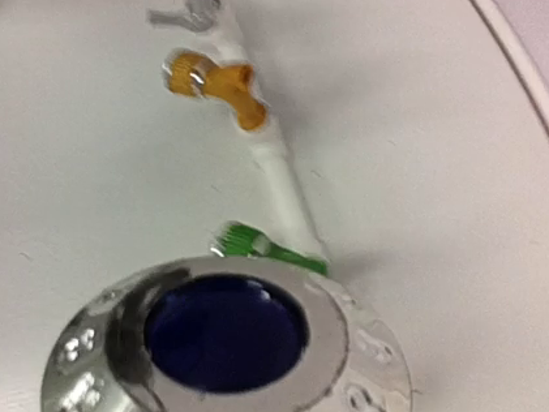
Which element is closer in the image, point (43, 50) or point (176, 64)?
point (176, 64)

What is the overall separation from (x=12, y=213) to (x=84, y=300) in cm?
12.0

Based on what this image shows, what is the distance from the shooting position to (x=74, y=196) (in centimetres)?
41.2

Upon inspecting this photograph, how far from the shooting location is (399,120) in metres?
0.490

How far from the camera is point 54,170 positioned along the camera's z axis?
417 millimetres

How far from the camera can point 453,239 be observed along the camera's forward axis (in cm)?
45.3

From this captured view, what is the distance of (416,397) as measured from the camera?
15.51 inches

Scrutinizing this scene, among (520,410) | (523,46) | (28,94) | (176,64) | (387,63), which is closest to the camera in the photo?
(176,64)

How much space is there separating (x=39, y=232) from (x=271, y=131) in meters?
0.248

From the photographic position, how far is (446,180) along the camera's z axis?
18.67 inches

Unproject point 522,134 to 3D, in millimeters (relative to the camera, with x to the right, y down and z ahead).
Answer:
(320, -90, 515)

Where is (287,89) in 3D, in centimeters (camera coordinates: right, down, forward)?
(1.5, -12.8, 48.3)

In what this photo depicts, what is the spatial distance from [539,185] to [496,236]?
0.106 m

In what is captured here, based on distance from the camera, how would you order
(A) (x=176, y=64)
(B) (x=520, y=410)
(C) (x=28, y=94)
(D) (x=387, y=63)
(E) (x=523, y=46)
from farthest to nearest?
(E) (x=523, y=46), (D) (x=387, y=63), (C) (x=28, y=94), (B) (x=520, y=410), (A) (x=176, y=64)

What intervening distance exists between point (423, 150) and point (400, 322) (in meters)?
0.190

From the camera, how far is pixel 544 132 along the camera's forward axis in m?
0.525

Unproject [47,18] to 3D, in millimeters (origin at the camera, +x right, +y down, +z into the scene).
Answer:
(-280, -238, 480)

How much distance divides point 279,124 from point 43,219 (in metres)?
0.260

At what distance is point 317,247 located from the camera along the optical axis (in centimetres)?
41.2

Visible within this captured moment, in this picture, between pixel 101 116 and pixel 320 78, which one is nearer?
pixel 101 116

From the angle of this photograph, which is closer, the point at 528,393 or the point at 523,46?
the point at 528,393

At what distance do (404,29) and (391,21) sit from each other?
0.065 feet

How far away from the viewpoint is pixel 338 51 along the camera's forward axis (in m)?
0.511
